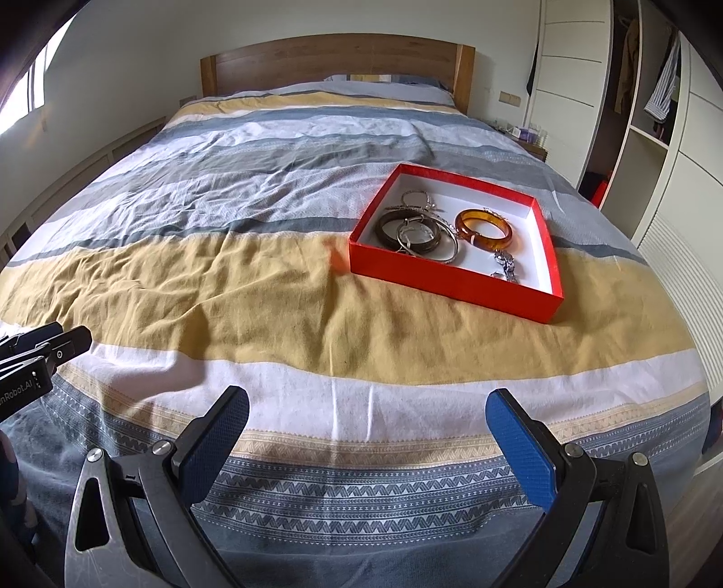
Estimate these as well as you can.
Query: Relative to the camera, is the spot at pixel 592,254 farther off than the spot at pixel 229,165? Answer yes or no.
Result: no
Query: From this vantage point, how far off is the spot at pixel 576,313?
Result: approx. 9.1 inches
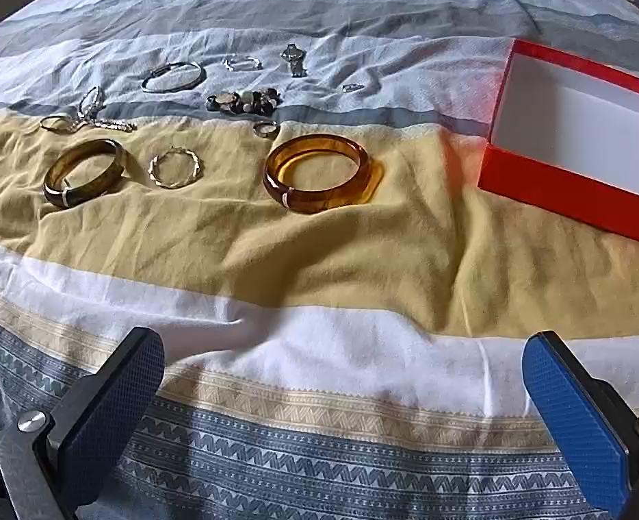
Query: Relative to the camera, is the spot at pixel 100,345 farther off than the spot at pixel 282,481? Answer yes or no.
Result: yes
Query: From this vantage point, how far off is the spot at pixel 628,121?
Result: approx. 12.7 inches
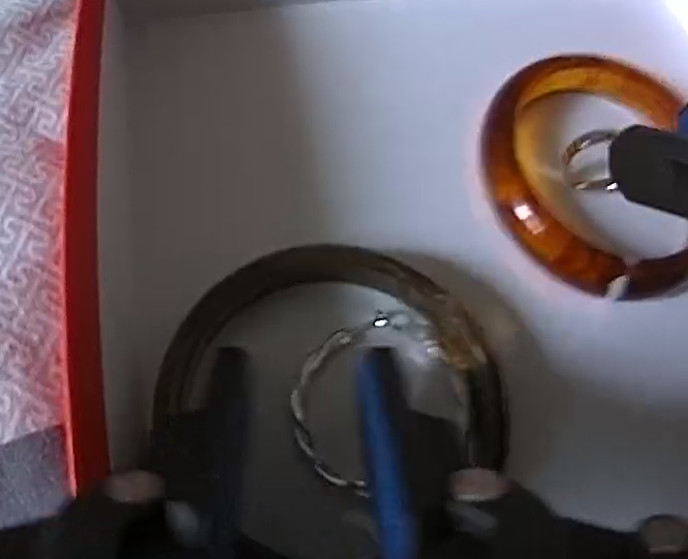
Query: Relative to the camera, is the spot at pixel 540,166 farther off than the spot at pixel 385,317? Answer yes or no.
Result: yes
Query: From this vantage point, how far off is the spot at pixel 656,259?
Result: approx. 5.7 inches
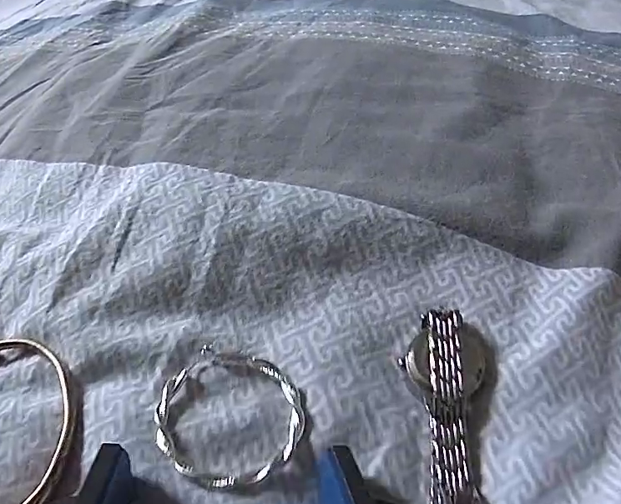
Query: Relative to the camera, is the spot at pixel 177,51 farther off than the spot at pixel 315,118? Answer yes or no.
Result: yes
Query: From this vantage point, how far off is the spot at pixel 76,196?
Result: approx. 7.6 inches
